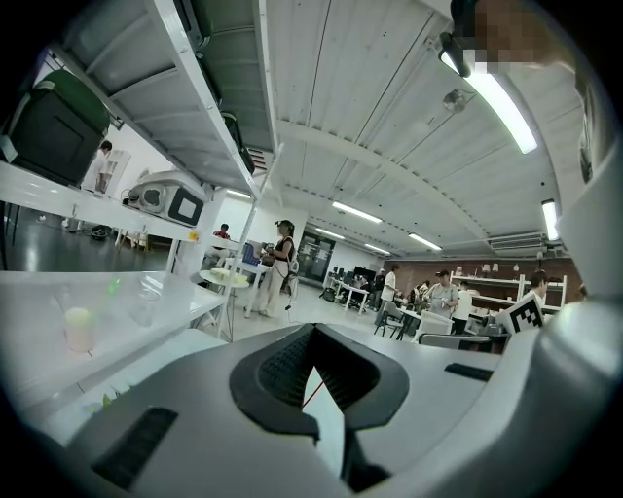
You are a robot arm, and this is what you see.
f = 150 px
> Which is at a greater distance from the camera, the point at (x=427, y=316) or the point at (x=285, y=323)?
point at (x=285, y=323)
> I'd like to know which is nearer the camera: the point at (x=423, y=318) or the point at (x=348, y=298).
point at (x=423, y=318)
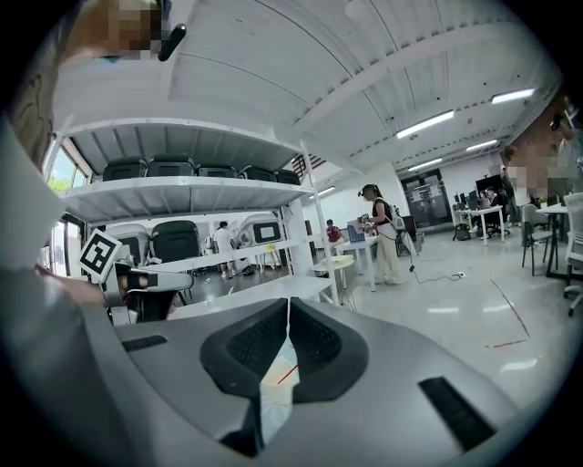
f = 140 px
> Which is at a greater distance from the camera, the point at (x=227, y=216) or the point at (x=404, y=143)?
point at (x=227, y=216)
> I'd like to know which is nearer the camera: the point at (x=346, y=150) or the point at (x=273, y=191).
point at (x=273, y=191)
